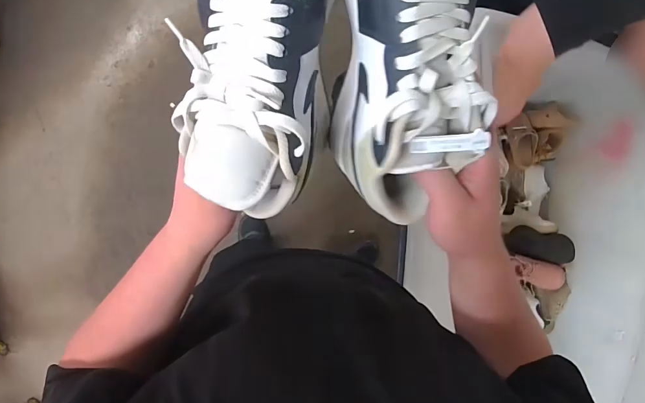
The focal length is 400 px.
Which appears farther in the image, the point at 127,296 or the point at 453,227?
the point at 127,296

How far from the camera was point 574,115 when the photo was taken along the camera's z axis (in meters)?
1.21

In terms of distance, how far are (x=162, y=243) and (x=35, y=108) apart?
5.787 ft

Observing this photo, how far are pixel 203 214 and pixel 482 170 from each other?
0.23 meters

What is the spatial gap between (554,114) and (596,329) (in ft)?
2.78

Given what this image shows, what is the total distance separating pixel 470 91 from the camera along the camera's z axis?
9.02 inches

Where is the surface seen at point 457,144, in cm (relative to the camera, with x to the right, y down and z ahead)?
(8.7, -3.8, 24.5)

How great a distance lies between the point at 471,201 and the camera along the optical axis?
28.5 cm

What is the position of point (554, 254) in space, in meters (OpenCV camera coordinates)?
(0.902, 0.197, 1.347)

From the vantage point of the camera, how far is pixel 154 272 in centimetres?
33.8

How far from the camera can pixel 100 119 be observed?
1469 mm

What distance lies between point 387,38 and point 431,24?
27mm

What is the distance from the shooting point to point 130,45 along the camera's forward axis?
146.3 centimetres

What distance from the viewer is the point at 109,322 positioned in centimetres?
34.8

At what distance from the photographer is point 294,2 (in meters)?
0.20

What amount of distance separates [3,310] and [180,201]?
6.438 ft

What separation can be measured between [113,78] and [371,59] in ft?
5.25

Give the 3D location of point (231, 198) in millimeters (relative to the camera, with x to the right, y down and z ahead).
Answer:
(-54, -2, 233)

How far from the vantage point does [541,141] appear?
4.451 ft
